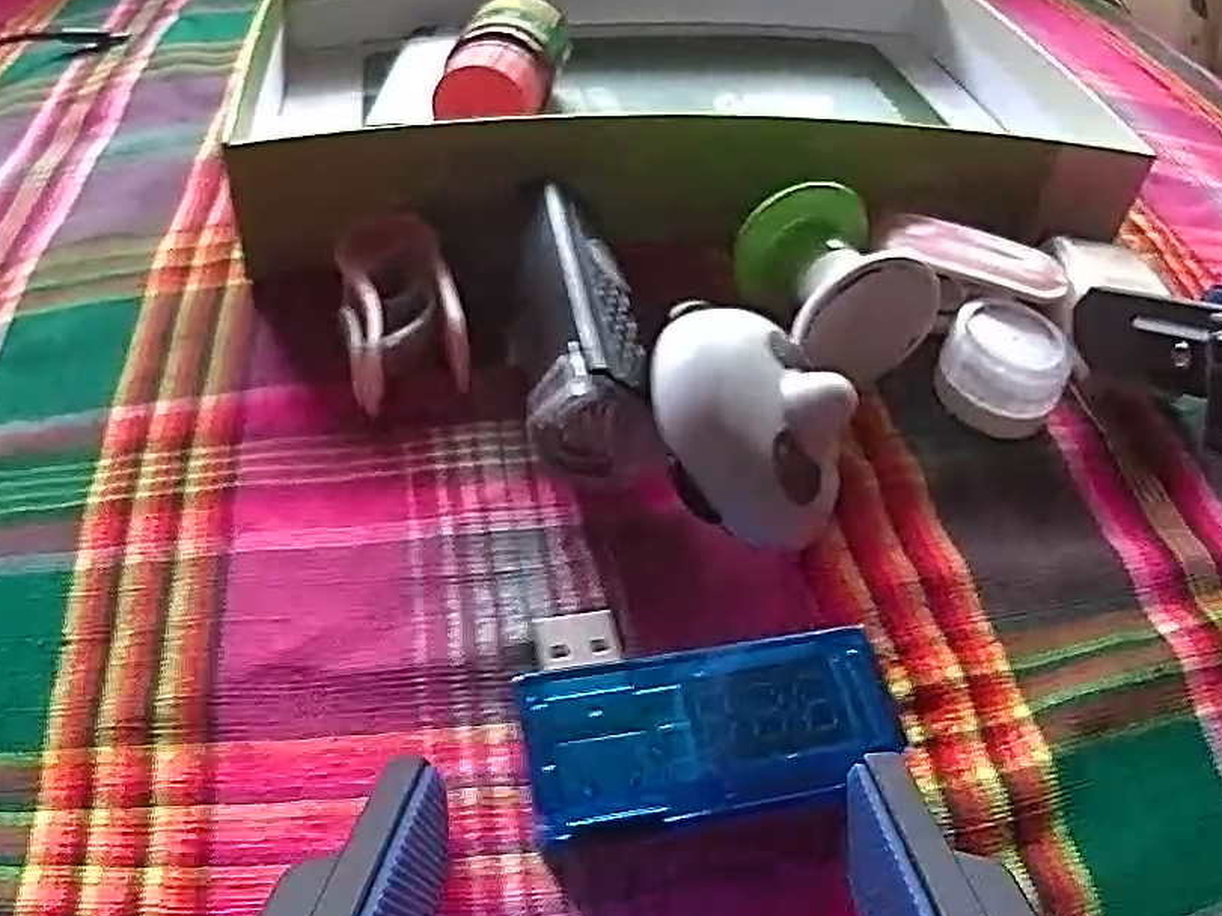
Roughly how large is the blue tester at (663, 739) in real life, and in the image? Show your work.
Real size ≈ 5.1 cm
Opposite edges: (527, 764), (889, 700)
Size in pixels = √((889 − 527)² + (764 − 700)²) = 368 px
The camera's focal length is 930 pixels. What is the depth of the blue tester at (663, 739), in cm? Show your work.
Distance = focal length × real size / size in pixels = 930 × 5.1 / 368 = 12.9 cm
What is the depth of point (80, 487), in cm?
15.5
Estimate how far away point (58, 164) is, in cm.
22.9
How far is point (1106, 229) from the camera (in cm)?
23.7
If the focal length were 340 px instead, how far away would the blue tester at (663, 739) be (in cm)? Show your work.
Distance = focal length × real size / size in pixels = 340 × 5.1 / 368 = 4.7 cm
